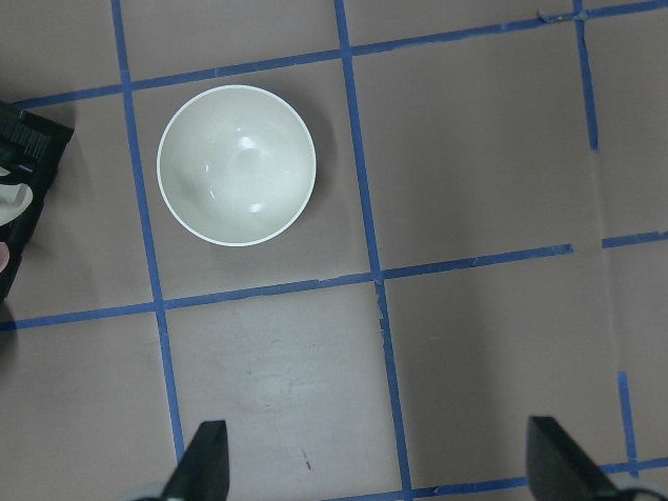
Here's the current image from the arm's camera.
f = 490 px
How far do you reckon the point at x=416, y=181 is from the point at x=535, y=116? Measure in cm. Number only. 14.1
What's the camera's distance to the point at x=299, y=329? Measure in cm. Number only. 52.8
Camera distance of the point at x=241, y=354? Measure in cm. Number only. 53.1
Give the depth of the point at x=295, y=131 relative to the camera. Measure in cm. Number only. 48.1
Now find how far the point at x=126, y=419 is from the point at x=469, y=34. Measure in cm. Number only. 55.6
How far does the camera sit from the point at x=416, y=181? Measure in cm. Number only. 51.8
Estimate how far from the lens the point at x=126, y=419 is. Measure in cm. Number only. 53.9
